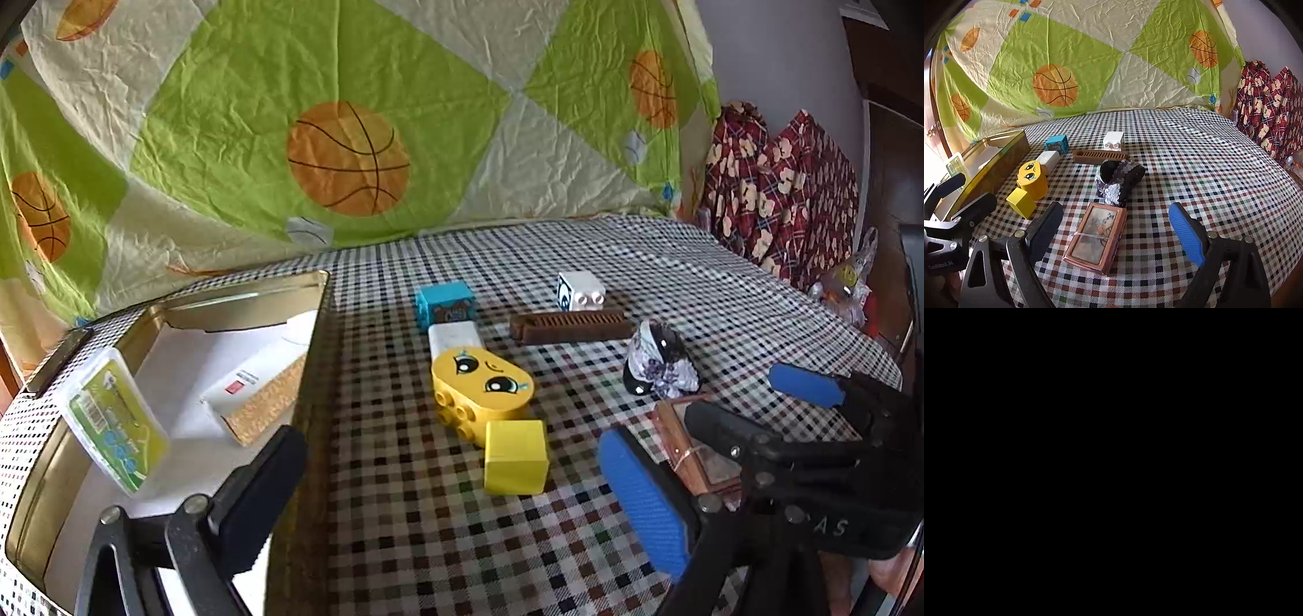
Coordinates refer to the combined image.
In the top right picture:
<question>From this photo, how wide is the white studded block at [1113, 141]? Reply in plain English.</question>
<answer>Best guess: 37 mm.</answer>
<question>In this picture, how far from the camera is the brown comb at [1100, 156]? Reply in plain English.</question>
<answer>I'd say 237 mm.</answer>
